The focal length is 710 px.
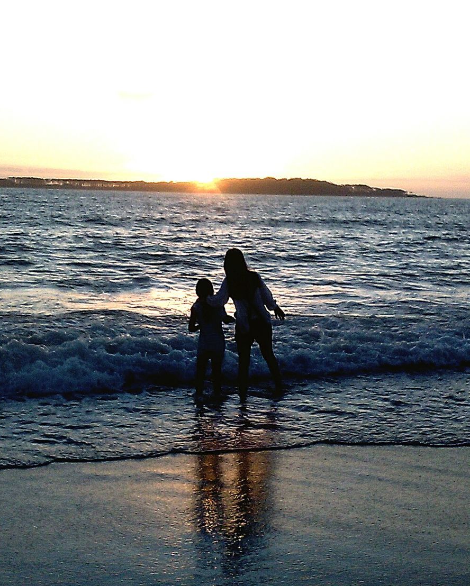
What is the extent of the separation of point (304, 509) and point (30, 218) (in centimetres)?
3794

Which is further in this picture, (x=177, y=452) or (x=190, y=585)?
(x=177, y=452)

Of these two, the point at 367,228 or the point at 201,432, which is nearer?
the point at 201,432

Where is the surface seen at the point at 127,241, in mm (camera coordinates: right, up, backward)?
(-4451, 2133, -29499)

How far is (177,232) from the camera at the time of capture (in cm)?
3596

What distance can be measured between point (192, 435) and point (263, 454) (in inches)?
35.0

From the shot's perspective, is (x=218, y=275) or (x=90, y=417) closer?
(x=90, y=417)

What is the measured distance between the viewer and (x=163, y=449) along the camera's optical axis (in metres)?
6.49

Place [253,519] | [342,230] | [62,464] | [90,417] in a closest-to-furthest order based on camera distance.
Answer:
[253,519] < [62,464] < [90,417] < [342,230]

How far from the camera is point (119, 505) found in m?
5.09

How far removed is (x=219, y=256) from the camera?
26330 mm

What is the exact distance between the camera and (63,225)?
37.1 meters

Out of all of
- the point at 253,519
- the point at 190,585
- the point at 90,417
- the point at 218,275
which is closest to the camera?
the point at 190,585

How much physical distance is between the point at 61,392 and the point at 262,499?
423cm

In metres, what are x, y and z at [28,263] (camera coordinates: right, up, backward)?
(-6.04, 0.87, -20.88)

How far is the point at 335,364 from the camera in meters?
10.3

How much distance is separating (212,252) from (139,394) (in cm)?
1887

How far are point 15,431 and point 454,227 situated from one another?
49000mm

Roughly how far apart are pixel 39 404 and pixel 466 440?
4.65 metres

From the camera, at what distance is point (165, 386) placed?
9.17 metres

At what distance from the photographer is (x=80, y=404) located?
26.9 feet

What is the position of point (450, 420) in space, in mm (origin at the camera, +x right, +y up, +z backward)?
(2248, -1335, -7410)

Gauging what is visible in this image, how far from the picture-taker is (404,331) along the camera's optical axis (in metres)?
12.2
